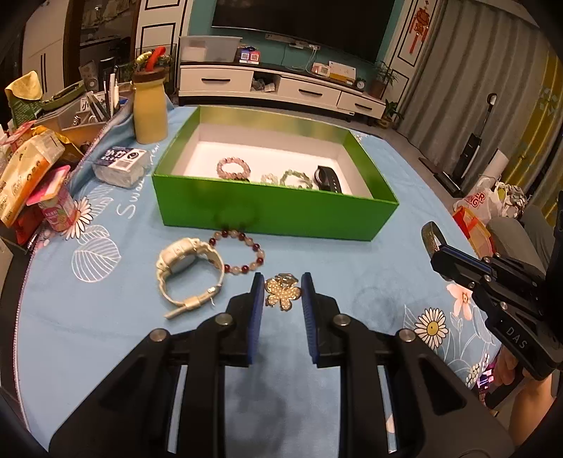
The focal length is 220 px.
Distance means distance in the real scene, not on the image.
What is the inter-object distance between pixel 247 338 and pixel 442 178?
2.274 meters

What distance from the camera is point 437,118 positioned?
1.774m

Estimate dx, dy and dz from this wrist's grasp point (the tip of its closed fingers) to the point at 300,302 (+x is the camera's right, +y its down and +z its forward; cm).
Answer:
(1.9, 4.3, 7.5)

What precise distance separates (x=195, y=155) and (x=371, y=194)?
11.10 inches

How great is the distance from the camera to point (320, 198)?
0.704 feet

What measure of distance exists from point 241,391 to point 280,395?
0.107 ft

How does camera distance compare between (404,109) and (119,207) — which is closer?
(119,207)

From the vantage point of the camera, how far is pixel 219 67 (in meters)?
1.313

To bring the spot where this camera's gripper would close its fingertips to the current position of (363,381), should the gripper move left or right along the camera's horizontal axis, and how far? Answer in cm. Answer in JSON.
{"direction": "right", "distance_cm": 2.5}

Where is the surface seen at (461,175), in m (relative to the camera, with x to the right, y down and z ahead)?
(1.757, -0.464, 1.528)

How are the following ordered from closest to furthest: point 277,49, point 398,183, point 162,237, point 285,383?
point 285,383, point 162,237, point 398,183, point 277,49

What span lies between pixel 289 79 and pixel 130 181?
176.9cm

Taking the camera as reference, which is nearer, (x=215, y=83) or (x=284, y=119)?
(x=284, y=119)

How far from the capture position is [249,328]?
0.078 meters

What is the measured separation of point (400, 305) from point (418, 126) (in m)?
2.726

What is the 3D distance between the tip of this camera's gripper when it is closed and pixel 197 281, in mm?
106

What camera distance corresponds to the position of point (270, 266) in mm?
226

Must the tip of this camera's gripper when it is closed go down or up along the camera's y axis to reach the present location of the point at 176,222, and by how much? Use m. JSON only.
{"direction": "up", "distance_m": 0.036}

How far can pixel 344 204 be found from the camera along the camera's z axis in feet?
0.733

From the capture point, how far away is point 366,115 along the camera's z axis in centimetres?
204.6

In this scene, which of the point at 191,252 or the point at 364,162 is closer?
the point at 191,252

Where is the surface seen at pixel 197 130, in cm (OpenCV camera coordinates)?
(-14.3, -15.8, 32.5)

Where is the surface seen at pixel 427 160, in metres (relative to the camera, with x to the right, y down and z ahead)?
(1.641, -0.713, 1.956)

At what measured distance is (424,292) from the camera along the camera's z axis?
24.3 cm

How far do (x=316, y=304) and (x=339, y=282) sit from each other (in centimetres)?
15.2

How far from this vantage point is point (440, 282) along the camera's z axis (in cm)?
26.3

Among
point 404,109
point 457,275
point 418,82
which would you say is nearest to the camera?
point 457,275
